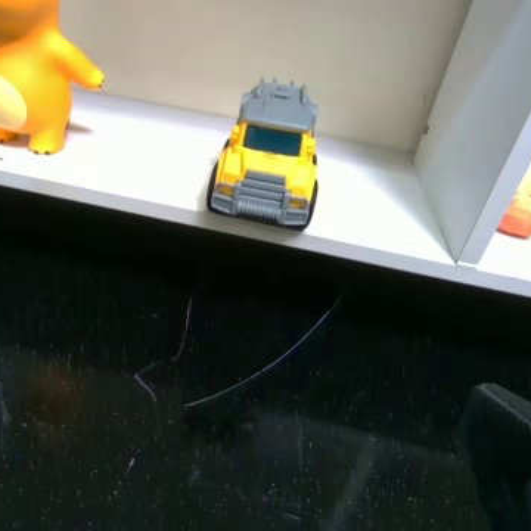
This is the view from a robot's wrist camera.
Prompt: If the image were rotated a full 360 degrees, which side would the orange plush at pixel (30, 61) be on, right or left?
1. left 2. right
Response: 1.

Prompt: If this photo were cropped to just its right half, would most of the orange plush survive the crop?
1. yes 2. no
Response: 2.

